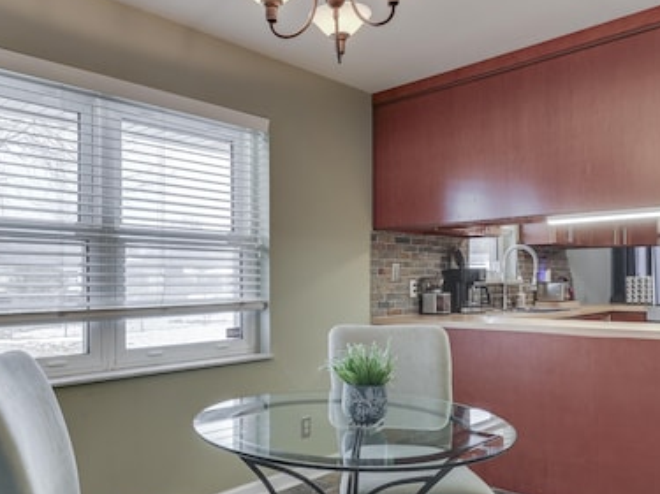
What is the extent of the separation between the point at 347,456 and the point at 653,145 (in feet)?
7.30

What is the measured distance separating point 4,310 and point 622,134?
112 inches

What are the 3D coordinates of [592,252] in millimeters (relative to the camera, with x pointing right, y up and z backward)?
(2666, -78, -6406)

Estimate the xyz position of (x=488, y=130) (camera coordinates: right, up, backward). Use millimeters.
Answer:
(864, 636, -3454)

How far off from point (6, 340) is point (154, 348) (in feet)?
2.22

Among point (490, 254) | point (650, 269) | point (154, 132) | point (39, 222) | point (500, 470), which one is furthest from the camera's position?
point (650, 269)

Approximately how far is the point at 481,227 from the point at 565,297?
87.6 inches

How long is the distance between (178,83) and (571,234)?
3.78 m

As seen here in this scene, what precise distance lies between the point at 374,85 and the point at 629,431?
236cm

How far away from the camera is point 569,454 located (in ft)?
9.83

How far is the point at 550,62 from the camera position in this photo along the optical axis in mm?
3234

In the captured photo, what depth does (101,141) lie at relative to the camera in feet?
8.05

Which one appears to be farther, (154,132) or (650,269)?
(650,269)

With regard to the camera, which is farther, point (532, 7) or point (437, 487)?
point (532, 7)

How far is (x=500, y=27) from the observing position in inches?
119

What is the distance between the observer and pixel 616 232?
18.3 feet

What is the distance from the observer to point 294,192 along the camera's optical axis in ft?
10.8

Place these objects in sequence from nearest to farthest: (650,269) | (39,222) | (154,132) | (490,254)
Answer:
(39,222) → (154,132) → (490,254) → (650,269)

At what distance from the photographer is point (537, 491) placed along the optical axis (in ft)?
10.1

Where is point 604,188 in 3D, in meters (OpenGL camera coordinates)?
(1.31, 0.27, -3.03)

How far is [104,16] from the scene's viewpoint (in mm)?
2498

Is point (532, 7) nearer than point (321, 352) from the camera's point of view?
Yes

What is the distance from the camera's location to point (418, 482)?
5.57 ft
